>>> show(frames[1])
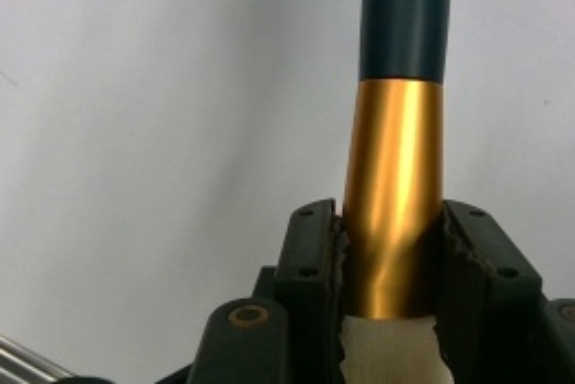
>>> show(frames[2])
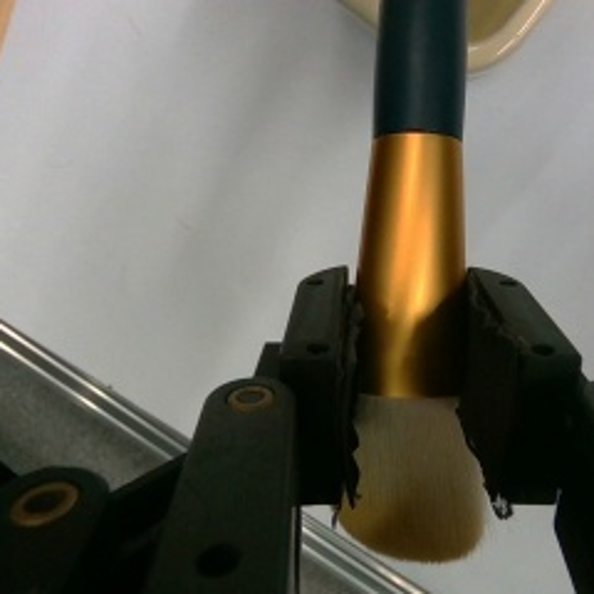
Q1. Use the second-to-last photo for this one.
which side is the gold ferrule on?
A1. Right

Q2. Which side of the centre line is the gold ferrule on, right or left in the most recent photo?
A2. Right

